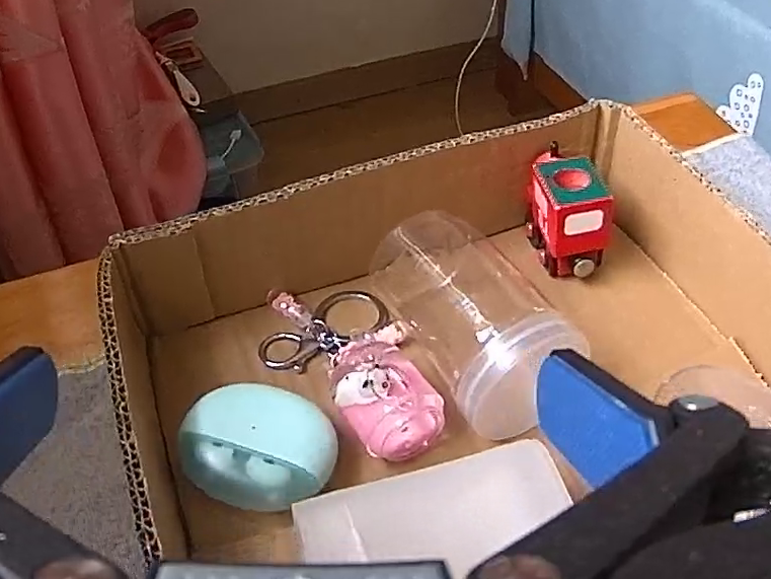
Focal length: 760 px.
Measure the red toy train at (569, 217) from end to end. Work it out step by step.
Actual size ≈ 5.5 cm
Edges: (569, 158), (569, 276)
Size in the image = 276 − 158 = 118 px
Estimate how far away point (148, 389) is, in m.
0.30
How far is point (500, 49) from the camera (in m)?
1.40
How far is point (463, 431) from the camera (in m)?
0.28
